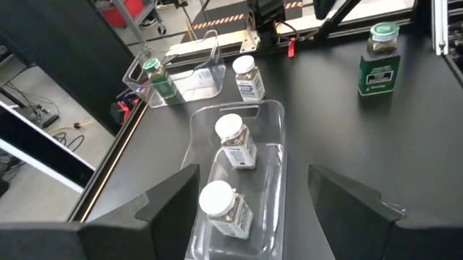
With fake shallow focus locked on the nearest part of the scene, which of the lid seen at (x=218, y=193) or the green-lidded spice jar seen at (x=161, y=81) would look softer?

The green-lidded spice jar

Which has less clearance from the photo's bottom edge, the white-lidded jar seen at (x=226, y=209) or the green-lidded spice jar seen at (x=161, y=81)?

The white-lidded jar

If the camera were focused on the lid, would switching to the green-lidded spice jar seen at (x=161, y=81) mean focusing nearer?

No

